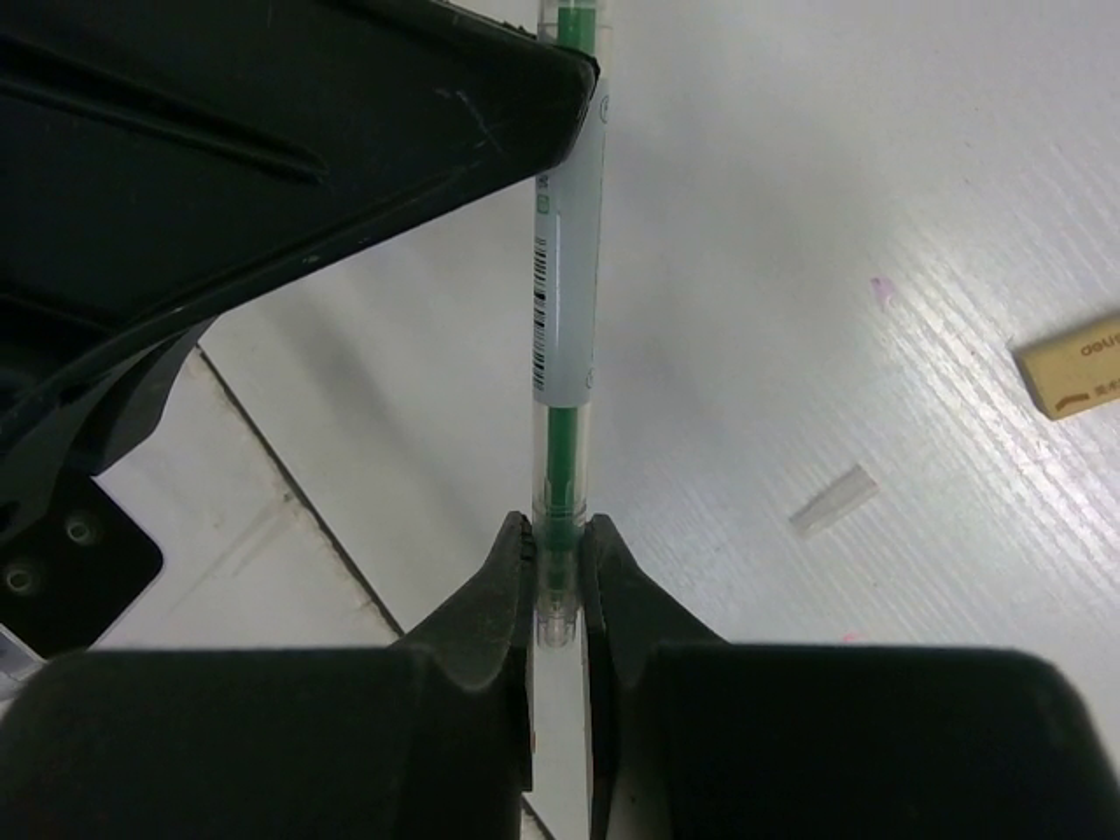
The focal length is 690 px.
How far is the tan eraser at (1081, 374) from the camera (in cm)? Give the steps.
Physical size ≈ 2.4 cm
Endpoints: (1066, 332), (1094, 406)
Size in the image = √((1094 − 1066)² + (406 − 332)²) = 79 px
Depth = focal length × physical size ÷ size in the image = 690 × 2.4 ÷ 79 = 21.0 cm
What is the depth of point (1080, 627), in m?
0.23
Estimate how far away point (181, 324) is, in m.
0.09
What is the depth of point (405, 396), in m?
0.31
